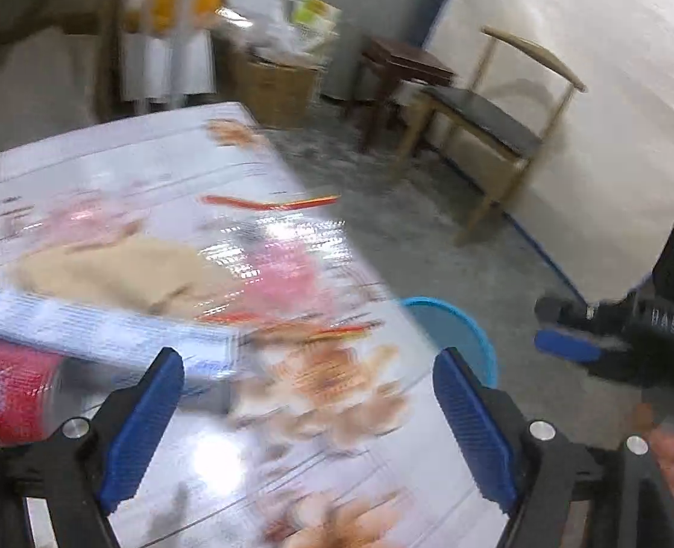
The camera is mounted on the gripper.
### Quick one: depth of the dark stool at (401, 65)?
117.5 cm

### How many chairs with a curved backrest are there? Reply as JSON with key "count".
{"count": 1}

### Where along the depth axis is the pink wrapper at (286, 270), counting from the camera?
32.0 cm

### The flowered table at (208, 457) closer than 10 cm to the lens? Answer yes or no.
no

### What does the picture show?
A blurry view of a white table with a floral pattern and cluttered with packets and other items, with gripper fingers in front and a chair against the wall behind.

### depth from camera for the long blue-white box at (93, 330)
18.6 cm

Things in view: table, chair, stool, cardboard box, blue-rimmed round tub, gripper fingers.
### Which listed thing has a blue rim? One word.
Tub

